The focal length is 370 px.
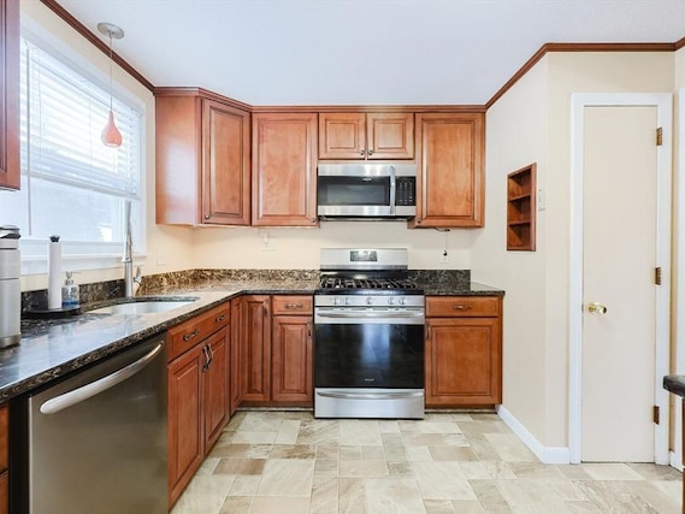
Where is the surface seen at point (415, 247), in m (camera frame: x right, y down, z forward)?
(0.64, -0.08, 3.26)

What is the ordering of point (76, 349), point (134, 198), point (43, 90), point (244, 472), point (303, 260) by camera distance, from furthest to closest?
1. point (303, 260)
2. point (134, 198)
3. point (244, 472)
4. point (43, 90)
5. point (76, 349)

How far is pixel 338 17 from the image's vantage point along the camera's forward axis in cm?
180

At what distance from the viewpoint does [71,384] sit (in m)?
0.98

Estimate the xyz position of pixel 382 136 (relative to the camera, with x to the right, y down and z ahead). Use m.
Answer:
(0.31, -0.96, 2.96)

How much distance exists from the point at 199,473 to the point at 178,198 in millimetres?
1770

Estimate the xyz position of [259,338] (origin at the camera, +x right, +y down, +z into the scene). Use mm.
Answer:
(-601, 589, 2637)

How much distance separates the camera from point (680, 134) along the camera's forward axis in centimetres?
203

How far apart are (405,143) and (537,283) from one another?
1452 mm

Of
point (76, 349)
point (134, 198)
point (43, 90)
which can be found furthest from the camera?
point (134, 198)

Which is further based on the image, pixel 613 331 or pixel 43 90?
pixel 613 331

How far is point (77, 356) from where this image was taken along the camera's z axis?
3.24 feet

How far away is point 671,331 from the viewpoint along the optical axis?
2.09 metres

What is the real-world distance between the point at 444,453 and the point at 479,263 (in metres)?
1.50

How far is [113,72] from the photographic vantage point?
2.13 meters

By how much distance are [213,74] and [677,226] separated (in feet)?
9.36

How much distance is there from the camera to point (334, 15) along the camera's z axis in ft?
5.84

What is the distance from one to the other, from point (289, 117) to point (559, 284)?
2.22m

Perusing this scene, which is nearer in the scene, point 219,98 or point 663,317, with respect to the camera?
point 663,317

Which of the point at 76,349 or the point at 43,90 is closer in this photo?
the point at 76,349

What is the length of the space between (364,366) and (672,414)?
1733 millimetres

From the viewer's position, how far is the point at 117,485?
3.89 ft

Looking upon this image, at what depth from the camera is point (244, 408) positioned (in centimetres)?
270
